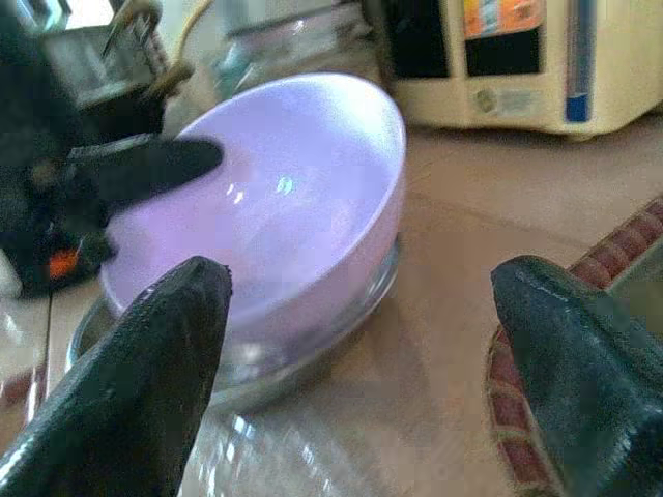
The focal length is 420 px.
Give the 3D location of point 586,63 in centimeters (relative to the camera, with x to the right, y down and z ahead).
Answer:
(17.5, -12.3, 28.4)

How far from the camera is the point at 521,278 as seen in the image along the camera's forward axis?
0.281 ft

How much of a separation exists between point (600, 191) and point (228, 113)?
24.3 cm

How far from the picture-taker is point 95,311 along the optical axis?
0.211 meters

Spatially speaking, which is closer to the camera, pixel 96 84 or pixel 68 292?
pixel 68 292

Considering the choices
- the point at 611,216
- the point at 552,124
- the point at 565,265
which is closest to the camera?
the point at 565,265

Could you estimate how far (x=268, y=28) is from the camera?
352mm

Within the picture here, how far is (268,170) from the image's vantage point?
241 mm

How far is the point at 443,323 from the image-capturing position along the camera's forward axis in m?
0.204

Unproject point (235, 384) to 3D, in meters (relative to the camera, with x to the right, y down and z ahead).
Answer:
(-0.038, 0.057, 0.166)

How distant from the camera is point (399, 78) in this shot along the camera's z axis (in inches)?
16.99

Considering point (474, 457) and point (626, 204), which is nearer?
point (474, 457)

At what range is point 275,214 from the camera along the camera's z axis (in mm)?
234

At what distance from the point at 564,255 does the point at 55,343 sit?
334mm

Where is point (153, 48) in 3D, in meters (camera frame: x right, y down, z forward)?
(-0.230, -0.252, 0.537)

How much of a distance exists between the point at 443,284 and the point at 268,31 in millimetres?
264

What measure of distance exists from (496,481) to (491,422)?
2.2 centimetres

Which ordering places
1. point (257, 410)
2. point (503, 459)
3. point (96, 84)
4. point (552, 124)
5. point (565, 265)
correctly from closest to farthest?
point (503, 459), point (257, 410), point (565, 265), point (552, 124), point (96, 84)

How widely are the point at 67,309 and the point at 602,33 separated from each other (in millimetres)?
434

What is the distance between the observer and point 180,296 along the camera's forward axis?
0.075 metres

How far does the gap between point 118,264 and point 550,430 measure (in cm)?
17.8

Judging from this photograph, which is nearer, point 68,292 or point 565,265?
point 565,265

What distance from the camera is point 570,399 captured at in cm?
7.0
